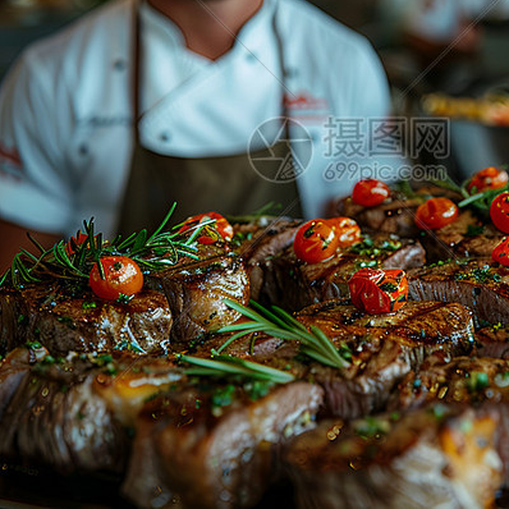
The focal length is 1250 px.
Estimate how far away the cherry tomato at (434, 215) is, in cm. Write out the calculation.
Opposite edges: (415, 213), (458, 213)
Physical span ≈ 3.4 cm
Span in pixels = 458 - 415 = 43 px
Depth = focal length × physical span / span in pixels = 1250 × 3.4 / 43 = 98.8 cm
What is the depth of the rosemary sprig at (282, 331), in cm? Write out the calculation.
Opposite edges: (218, 331), (337, 348)
Physical span ≈ 7.7 cm
Span in pixels = √((337 - 218)² + (348 - 331)²) = 120 px
Depth = focal length × physical span / span in pixels = 1250 × 7.7 / 120 = 80.2 cm
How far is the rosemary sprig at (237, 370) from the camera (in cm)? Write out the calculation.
Opposite edges: (182, 362), (290, 373)
Physical span ≈ 6.6 cm
Span in pixels = √((290 - 182)² + (373 - 362)²) = 109 px
Depth = focal length × physical span / span in pixels = 1250 × 6.6 / 109 = 75.7 cm
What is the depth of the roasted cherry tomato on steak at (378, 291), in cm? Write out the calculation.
Opposite edges: (349, 291), (408, 291)
Physical span ≈ 4.0 cm
Span in pixels = 408 - 349 = 59 px
Depth = focal length × physical span / span in pixels = 1250 × 4.0 / 59 = 84.7 cm
